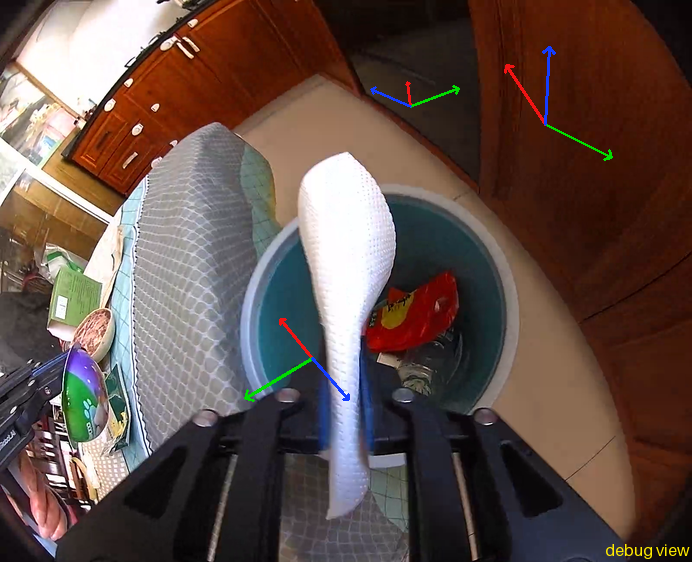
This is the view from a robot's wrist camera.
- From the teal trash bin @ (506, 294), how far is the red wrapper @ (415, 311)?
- 161 millimeters
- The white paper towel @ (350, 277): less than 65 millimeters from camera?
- No
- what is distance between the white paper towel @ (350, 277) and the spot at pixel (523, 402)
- 559 millimeters
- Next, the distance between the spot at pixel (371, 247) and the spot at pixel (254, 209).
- 311 millimeters
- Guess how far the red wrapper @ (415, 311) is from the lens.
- 316 millimeters
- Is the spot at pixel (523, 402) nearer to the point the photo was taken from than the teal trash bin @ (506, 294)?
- No
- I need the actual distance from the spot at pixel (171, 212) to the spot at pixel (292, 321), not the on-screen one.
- 195 millimeters
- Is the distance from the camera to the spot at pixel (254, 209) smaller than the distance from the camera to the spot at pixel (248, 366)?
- No
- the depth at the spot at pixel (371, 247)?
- 118 millimeters
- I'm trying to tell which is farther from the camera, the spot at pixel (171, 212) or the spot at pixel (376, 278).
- The spot at pixel (171, 212)
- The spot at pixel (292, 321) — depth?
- 275 millimeters
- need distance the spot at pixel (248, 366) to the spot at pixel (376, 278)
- 143 millimeters
